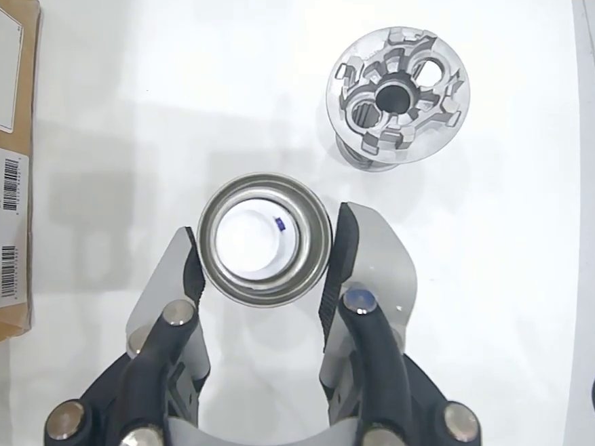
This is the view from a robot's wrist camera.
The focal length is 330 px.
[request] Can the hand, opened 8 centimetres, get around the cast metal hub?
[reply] yes
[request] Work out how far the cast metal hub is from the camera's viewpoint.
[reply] 13.4 centimetres
